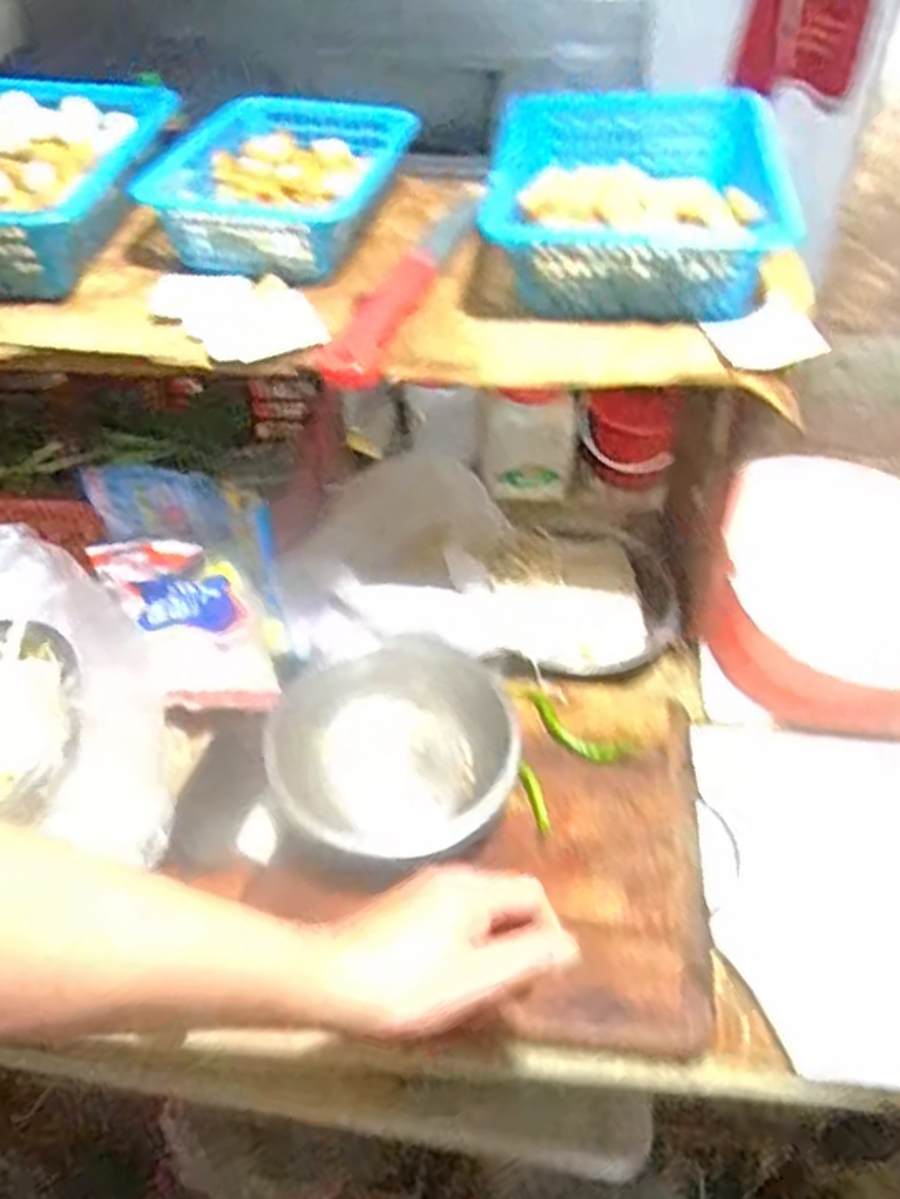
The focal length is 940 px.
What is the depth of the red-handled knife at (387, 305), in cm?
67.2
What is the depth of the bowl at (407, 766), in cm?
71.5
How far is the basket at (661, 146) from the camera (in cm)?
70.1
